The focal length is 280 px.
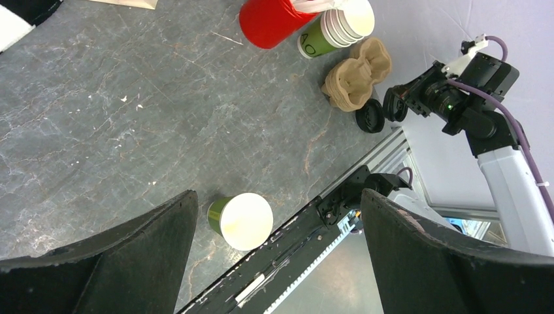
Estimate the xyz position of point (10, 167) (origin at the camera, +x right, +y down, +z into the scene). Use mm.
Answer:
(-363, 12, 374)

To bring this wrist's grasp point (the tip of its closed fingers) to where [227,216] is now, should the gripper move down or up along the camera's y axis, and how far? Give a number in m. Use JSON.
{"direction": "down", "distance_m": 0.070}

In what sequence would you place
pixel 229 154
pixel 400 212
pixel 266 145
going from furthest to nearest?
pixel 266 145 > pixel 229 154 > pixel 400 212

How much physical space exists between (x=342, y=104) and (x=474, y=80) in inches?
10.20

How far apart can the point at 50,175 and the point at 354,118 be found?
642 millimetres

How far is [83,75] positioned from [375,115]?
0.63 meters

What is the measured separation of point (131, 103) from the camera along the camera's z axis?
1.509 ft

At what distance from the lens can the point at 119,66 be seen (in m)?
0.45

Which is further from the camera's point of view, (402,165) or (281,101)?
(402,165)

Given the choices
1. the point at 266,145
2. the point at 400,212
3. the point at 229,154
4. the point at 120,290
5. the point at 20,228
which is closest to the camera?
the point at 120,290

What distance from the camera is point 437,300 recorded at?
2.96 inches

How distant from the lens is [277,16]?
0.50m

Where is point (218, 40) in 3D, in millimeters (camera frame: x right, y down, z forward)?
(-123, -229, 551)

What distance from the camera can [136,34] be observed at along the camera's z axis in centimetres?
47.0

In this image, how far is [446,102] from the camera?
0.49 meters

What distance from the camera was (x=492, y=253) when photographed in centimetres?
6.6

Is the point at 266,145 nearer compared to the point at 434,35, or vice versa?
the point at 266,145

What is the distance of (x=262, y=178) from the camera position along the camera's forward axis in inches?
23.04

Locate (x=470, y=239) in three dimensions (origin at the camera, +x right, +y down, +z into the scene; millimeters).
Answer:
(55, 24, 82)

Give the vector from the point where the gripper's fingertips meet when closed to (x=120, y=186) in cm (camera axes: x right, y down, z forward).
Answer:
(-25.2, 2.6, 29.4)

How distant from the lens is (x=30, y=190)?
1.258ft

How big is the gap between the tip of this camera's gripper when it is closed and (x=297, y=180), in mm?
486

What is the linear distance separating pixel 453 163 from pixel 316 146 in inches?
16.75

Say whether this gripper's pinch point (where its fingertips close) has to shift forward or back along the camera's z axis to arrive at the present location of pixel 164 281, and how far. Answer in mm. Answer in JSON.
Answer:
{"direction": "back", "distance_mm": 45}

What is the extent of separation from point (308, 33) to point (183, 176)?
40.4 cm

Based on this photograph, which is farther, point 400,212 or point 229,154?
point 229,154

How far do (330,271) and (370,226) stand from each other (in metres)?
0.59
